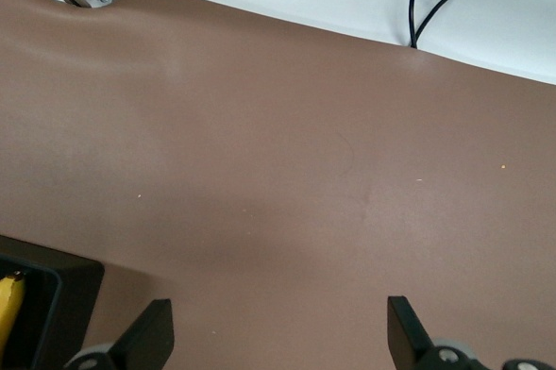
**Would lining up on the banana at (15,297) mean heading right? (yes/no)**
no

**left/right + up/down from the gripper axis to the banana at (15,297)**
Shift 337 mm left and 125 mm down.

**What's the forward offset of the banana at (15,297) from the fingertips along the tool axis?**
266 mm or so.

